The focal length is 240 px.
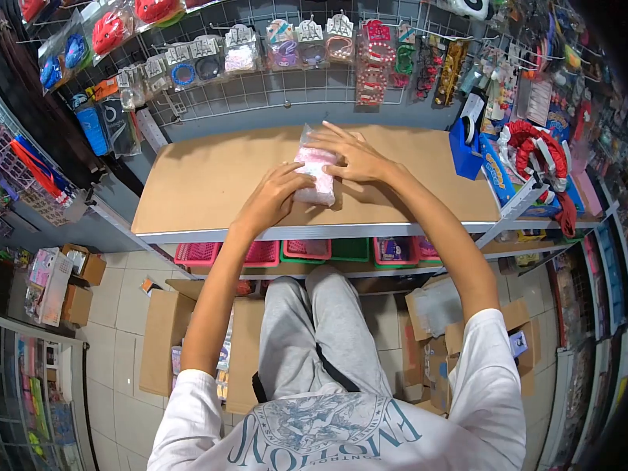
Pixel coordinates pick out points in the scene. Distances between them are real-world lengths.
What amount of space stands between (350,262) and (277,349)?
1.040ft

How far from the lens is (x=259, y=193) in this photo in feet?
1.268

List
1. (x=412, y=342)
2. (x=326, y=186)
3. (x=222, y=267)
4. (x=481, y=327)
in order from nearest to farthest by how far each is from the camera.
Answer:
(x=481, y=327) < (x=222, y=267) < (x=326, y=186) < (x=412, y=342)

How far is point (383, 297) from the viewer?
3.677ft

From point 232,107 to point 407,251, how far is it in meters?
0.623

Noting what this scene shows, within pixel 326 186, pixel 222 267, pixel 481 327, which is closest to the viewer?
pixel 481 327

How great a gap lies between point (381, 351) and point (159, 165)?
3.716 ft

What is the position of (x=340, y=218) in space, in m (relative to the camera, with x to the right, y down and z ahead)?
(0.049, -0.032, 0.453)

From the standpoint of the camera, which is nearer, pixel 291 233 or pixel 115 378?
pixel 291 233

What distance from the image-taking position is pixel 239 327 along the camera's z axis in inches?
31.09

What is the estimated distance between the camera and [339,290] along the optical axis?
0.591m

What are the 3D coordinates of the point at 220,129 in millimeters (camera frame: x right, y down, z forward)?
(-256, -301, 596)

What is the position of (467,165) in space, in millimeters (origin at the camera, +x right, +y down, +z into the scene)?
(364, -160, 467)

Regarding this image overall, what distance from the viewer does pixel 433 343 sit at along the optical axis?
0.779m

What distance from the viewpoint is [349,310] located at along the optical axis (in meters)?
0.562

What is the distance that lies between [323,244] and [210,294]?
38.8 cm

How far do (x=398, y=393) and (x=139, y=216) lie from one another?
1.234 m

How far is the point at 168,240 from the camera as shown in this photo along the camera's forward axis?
18.26 inches

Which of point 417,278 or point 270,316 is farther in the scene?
point 417,278

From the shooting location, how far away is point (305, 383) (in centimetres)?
48.9

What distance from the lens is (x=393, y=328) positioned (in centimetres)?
106.4

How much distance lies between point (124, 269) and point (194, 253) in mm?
907

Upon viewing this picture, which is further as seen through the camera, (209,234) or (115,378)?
(115,378)
